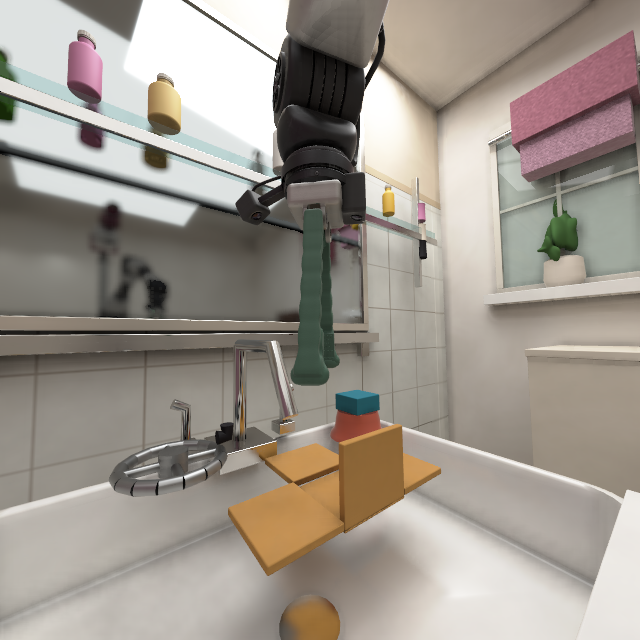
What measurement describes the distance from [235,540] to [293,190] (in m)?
0.527

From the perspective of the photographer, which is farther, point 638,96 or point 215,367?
point 638,96

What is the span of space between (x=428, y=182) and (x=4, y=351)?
1.854 metres

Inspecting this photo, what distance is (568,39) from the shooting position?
1.200 metres

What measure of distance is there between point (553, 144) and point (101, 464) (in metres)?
1.896

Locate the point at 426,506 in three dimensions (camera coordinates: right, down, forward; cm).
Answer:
(20.5, 35.9, 52.4)

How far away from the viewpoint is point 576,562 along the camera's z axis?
0.370 metres

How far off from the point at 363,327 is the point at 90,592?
101.2 cm

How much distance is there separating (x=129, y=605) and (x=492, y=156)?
1.973 metres

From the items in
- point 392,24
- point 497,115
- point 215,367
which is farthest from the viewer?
point 497,115

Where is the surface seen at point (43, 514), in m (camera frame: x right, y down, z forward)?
(-0.348, 0.245, 0.343)

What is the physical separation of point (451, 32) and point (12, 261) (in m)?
1.862

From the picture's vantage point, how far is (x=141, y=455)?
37.3 cm

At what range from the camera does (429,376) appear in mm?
1493

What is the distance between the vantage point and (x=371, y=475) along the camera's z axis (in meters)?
0.335

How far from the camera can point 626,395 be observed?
0.754 meters

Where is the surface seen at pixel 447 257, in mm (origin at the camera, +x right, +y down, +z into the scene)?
(757, -371, 1615)

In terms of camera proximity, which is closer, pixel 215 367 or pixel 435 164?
pixel 215 367

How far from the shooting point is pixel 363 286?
1.195 m

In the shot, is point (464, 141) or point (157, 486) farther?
point (464, 141)

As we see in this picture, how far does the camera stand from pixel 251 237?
901mm

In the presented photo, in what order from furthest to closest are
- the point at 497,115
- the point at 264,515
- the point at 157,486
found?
the point at 497,115, the point at 264,515, the point at 157,486

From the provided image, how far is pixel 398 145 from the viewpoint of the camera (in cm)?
143.3
